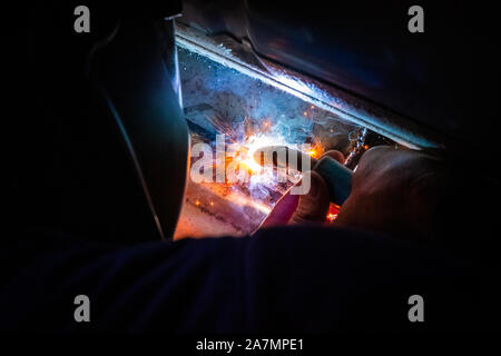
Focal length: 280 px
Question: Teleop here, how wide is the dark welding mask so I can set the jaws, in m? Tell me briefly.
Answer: Around 0.19 m, I'd say.

